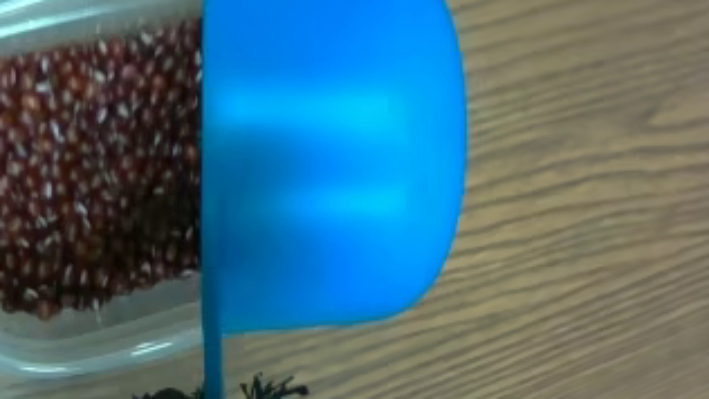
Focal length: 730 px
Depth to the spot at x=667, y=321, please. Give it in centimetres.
Its depth is about 39.3 cm.
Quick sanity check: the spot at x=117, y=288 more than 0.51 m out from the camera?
No
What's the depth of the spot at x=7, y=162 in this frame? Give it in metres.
Maybe 0.223 m.
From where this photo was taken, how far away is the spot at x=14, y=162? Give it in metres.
The depth is 0.224 m.
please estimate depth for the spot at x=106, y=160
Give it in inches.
Roughly 9.5 in.
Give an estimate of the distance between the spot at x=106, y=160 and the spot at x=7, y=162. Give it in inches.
Roughly 1.3 in in a straight line.
